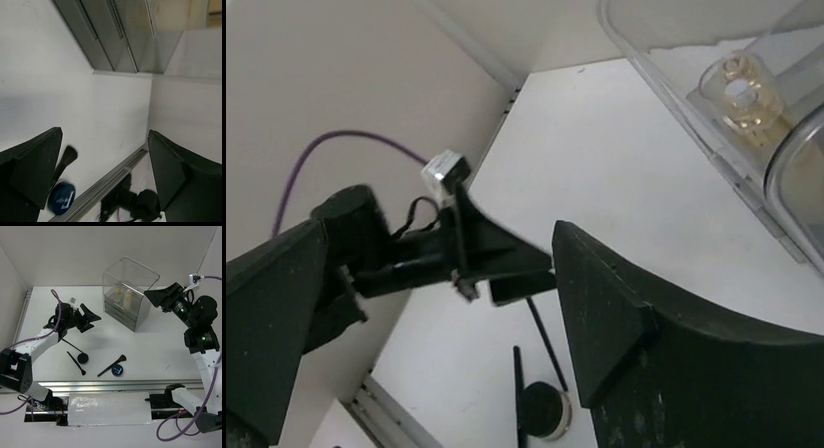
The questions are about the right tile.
The gripper's remaining advance to be level with the box seen at 669,36 is thirty-one centimetres.
In this image, the box seen at 669,36 sits on the gripper's right.
